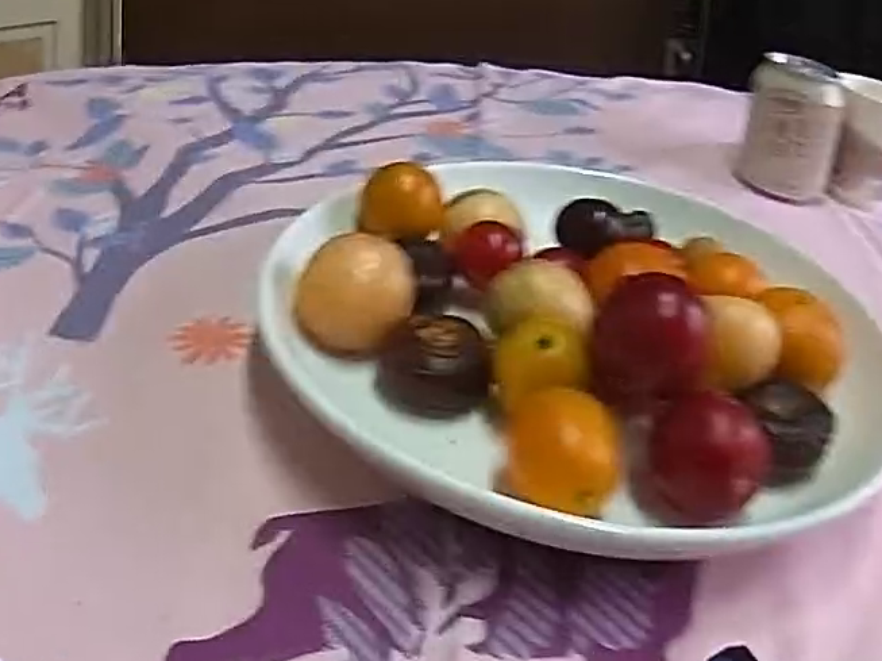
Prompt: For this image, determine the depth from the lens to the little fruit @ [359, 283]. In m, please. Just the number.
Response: 0.296

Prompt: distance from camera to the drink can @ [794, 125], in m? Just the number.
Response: 0.453

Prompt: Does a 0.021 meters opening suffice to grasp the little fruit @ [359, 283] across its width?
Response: No.

